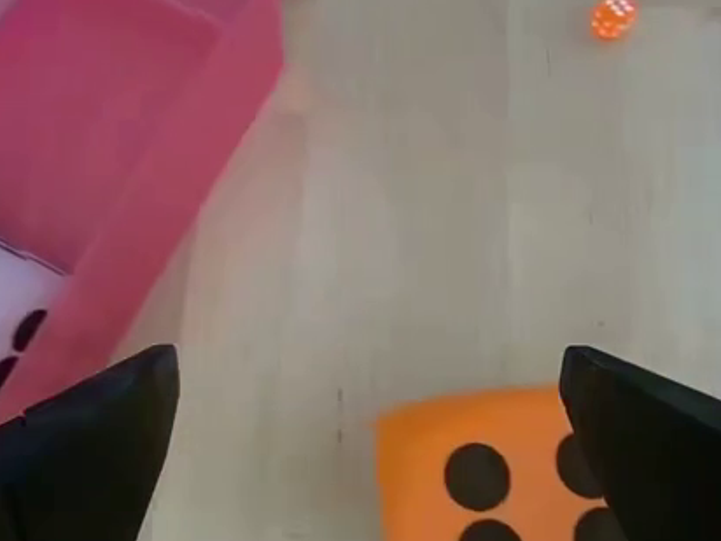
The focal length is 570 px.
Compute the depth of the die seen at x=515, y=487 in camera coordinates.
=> About 0.159 m
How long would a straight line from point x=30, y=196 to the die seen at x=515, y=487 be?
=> About 0.258 m
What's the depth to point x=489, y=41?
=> About 0.284 m
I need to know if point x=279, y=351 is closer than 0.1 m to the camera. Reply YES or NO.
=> NO
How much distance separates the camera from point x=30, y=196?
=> About 0.273 m
